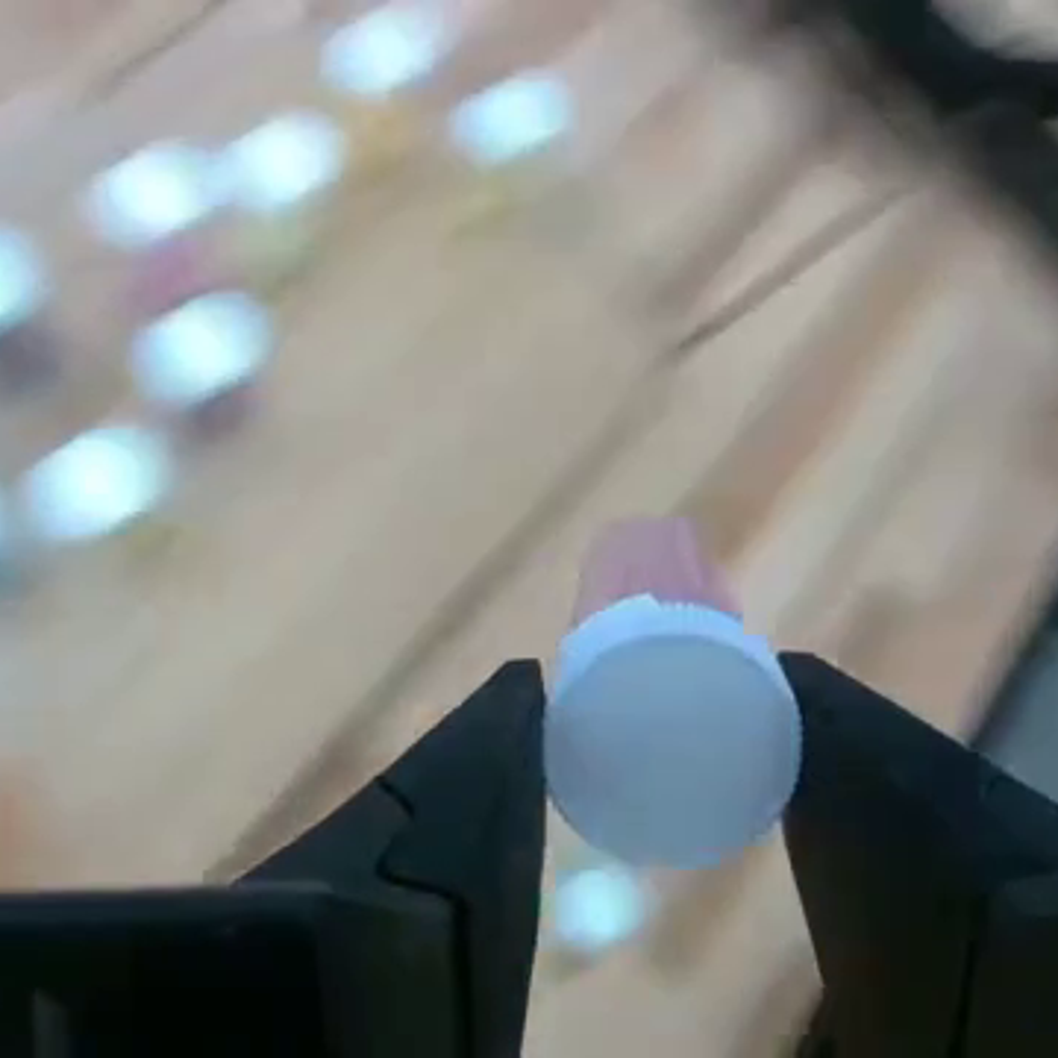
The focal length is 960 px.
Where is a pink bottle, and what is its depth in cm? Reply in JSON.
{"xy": [665, 706], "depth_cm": 9.4}
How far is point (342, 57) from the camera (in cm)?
42.8
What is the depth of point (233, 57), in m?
0.411
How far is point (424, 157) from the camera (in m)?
0.379
